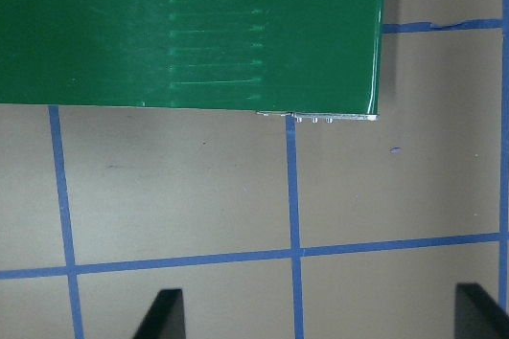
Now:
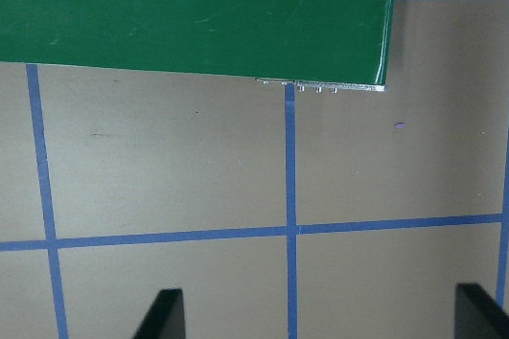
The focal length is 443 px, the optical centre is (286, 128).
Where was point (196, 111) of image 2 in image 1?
[203, 142]
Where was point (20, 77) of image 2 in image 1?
[43, 115]
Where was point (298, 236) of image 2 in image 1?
[302, 258]
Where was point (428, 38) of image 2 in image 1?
[418, 68]
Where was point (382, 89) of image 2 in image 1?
[375, 118]
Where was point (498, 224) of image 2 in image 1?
[497, 243]
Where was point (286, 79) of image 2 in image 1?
[284, 112]
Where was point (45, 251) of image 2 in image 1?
[65, 277]
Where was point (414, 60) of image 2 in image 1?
[406, 89]
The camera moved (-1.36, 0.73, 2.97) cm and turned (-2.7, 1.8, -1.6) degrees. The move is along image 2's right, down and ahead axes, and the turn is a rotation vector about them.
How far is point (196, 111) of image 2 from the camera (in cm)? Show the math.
In image 1: (203, 142)
Lens distortion: small
Corrected for the turn = (203, 142) rotated by (2.7, -1.8, 1.6) degrees = (188, 119)
Parallax in x = 188 − 196 = -8 px, too small to triangulate
Estimated depth ≈ 43.7 cm
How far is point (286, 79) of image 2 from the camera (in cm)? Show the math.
In image 1: (284, 112)
Lens distortion: small
Corrected for the turn = (284, 112) rotated by (2.7, -1.8, 1.6) degrees = (271, 91)
Parallax in x = 271 − 286 = -15 px
Pixels from centre = 271 − 286 = -15 px
Depth = (focal length × move right − pixels from centre × move ahead) ÷ parallax = (443 × (-1.36) − (-15) × 2.97) ÷ (-15) = (-602.48 − (-44.55)) ÷ (-15) = -557.93 ÷ (-15) = 37.2 cm
